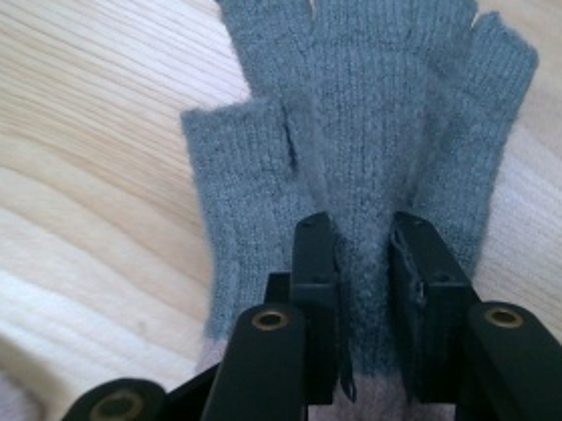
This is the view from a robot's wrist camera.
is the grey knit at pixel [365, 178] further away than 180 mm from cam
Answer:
No.
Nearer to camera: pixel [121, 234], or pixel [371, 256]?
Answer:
pixel [371, 256]
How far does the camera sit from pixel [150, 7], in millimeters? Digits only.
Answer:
179
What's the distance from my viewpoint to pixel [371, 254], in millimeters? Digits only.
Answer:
102
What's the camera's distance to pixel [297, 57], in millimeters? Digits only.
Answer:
148
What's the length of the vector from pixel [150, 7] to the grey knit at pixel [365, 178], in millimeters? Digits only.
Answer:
124
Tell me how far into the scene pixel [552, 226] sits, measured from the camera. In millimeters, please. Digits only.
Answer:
148
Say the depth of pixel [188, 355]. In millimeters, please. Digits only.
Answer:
153
